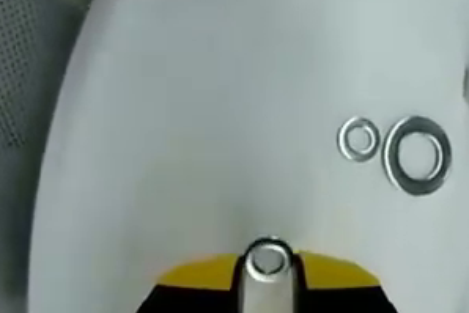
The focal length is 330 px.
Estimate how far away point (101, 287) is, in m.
0.123
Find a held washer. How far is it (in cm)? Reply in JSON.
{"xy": [269, 261], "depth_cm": 12.6}
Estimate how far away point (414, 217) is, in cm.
13.0
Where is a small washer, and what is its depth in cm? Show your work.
Location: (361, 137)
Endpoints: (358, 117), (358, 161)
Span in pixels = 161 − 117 = 44 px
Actual span ≈ 1.9 cm
Distance from the camera = focal length × actual span ÷ span in pixels = 330 × 1.9 ÷ 44 = 14.2 cm
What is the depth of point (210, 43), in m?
0.149
